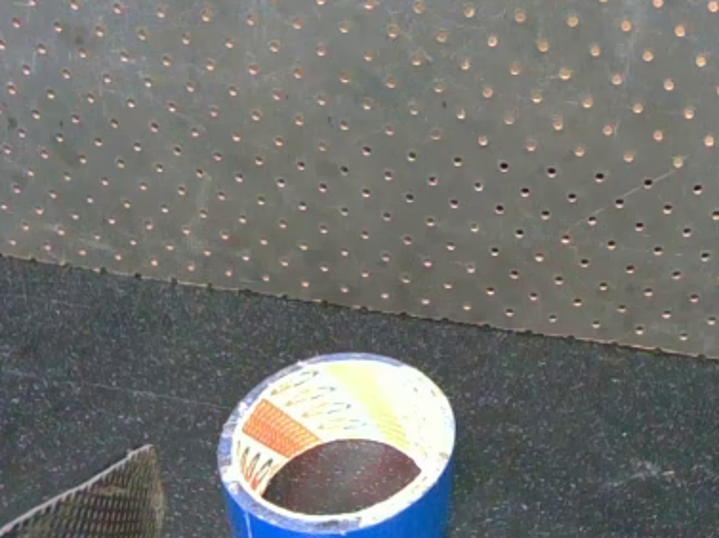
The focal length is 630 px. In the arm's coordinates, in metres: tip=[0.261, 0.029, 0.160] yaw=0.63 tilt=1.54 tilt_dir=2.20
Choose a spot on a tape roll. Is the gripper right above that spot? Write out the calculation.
Tape roll: pixel (334, 533)
Spot straight below the gripper: below the picture
Gap right in the picture ≈ -0.033 m
Gap up in the picture ≈ 0.059 m
Picture right, in the arm's axes = (cos(yaw), sin(yaw)) = (cos(0.63), sin(0.63)) = (0.808, 0.589)
Picture up, in the arm's axes = (-sin(yaw), cos(yaw)) = (-0.589, 0.808)
Move = gap right · picture right + gap up · picture up = -0.033 · (0.808, 0.589) + 0.059 · (-0.589, 0.808) = (-0.061, 0.028) m
Target = tip + move = (0.261, 0.029) + (-0.061, 0.028) = (0.200, 0.057) m
Distance to move = √((-0.061)² + 0.028²) = 0.067 m
Lined up (within 0.02 m)? 0.067 ≥ 0.02, so no
